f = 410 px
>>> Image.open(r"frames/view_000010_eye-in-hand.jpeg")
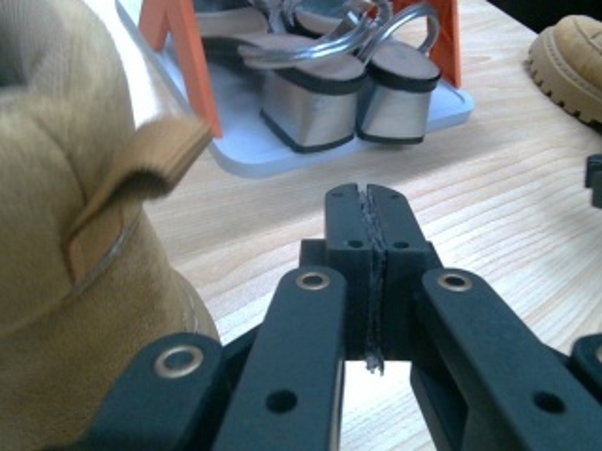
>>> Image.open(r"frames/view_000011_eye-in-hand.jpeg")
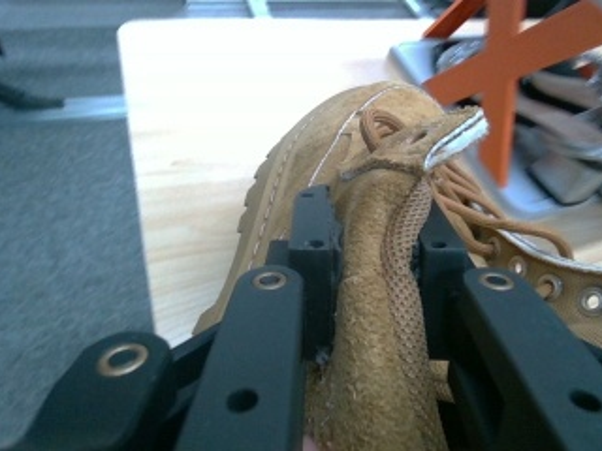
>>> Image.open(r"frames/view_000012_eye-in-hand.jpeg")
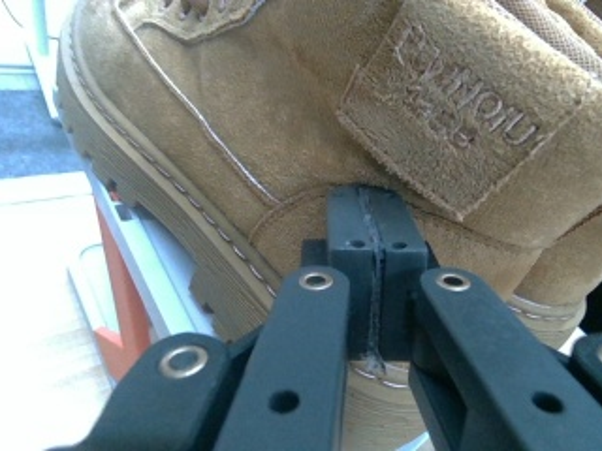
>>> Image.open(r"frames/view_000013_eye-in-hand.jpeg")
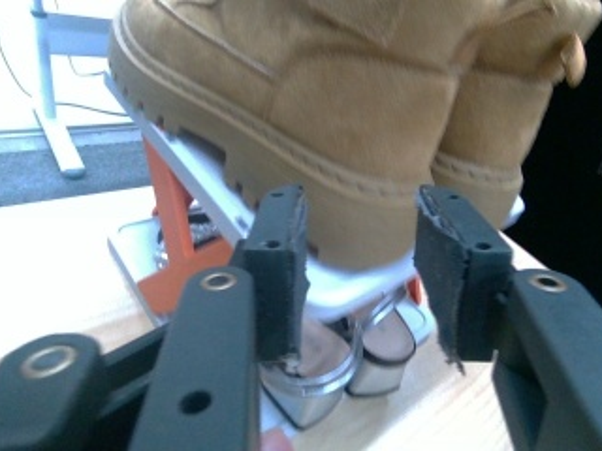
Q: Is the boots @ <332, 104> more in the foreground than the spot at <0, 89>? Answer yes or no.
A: yes
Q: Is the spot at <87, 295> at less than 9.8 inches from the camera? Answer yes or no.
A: no
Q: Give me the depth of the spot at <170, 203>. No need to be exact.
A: About 10 inches from the camera.
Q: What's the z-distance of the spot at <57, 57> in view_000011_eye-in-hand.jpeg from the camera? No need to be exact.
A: About 51 inches.
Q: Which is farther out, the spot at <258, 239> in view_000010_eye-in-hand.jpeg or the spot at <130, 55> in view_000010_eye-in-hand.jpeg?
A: The spot at <130, 55> in view_000010_eye-in-hand.jpeg, by depth.
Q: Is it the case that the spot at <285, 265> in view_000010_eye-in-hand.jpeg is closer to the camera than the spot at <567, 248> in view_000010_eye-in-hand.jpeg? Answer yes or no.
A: yes
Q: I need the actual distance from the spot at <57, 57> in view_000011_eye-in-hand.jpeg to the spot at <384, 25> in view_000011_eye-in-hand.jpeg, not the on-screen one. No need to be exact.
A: Somewhere around 47 inches.
